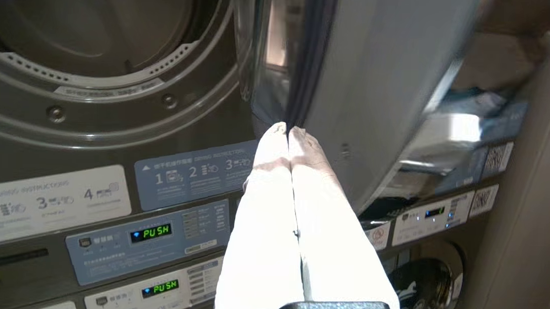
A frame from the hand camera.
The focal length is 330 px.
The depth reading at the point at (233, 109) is 58.0cm.
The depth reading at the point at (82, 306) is 57.7cm.
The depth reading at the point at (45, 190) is 47.8cm.
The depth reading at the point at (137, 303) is 62.6cm.
